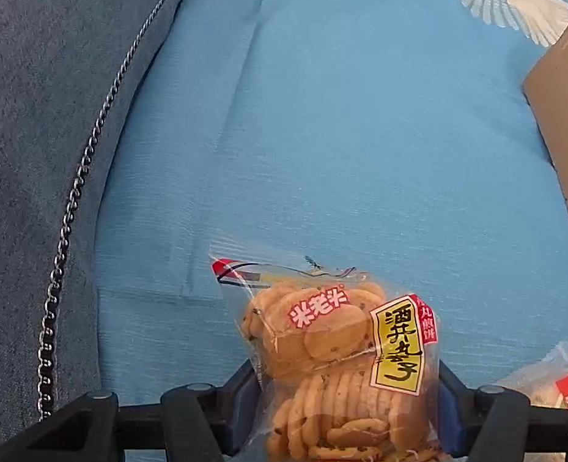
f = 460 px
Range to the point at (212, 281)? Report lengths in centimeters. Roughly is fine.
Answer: 21 centimeters
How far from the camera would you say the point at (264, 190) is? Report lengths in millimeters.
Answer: 240 millimeters
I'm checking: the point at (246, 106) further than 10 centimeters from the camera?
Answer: Yes
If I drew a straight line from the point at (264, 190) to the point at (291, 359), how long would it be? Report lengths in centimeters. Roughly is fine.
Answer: 13 centimeters
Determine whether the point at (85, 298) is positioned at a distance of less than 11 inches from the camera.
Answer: Yes
